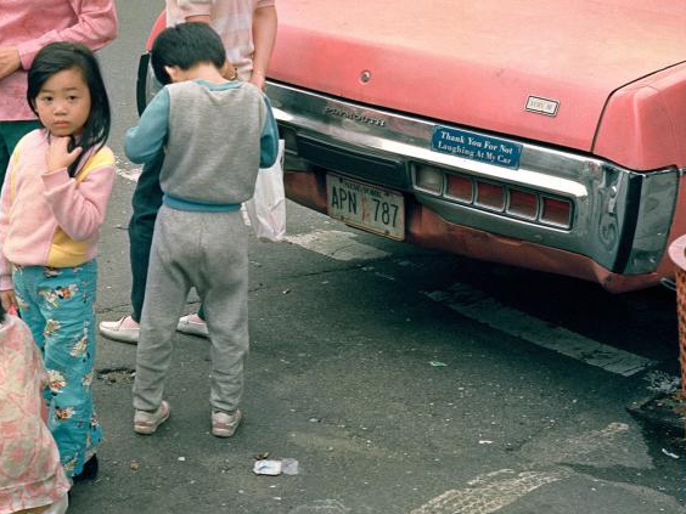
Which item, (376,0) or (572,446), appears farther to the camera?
(376,0)

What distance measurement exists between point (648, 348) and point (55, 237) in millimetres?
2430

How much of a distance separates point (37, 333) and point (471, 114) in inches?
62.1

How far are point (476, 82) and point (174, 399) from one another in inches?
56.6

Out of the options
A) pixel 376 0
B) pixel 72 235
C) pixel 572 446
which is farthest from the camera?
pixel 376 0

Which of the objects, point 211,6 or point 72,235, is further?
point 211,6

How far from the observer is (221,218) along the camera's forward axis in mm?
4141

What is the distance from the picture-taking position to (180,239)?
162 inches

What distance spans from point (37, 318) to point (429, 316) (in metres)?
1.95

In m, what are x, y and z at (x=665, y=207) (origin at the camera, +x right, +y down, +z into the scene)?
(0.97, -0.15, 4.27)

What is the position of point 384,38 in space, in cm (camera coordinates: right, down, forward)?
(15, -77, 490)

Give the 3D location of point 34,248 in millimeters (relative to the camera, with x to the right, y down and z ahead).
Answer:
(-839, -23, 3766)

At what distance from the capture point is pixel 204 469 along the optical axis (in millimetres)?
4119

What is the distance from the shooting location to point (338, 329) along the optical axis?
5.24 metres

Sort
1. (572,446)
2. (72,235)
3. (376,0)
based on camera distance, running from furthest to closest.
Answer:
1. (376,0)
2. (572,446)
3. (72,235)

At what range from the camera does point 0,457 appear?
11.2 feet

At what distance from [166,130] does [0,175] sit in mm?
839

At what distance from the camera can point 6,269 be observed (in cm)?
389

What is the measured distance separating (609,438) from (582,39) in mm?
1343

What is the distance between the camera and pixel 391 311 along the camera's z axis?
215 inches

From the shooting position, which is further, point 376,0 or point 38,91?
point 376,0

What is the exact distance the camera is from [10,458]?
343cm

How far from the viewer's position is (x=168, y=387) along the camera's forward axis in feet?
15.4
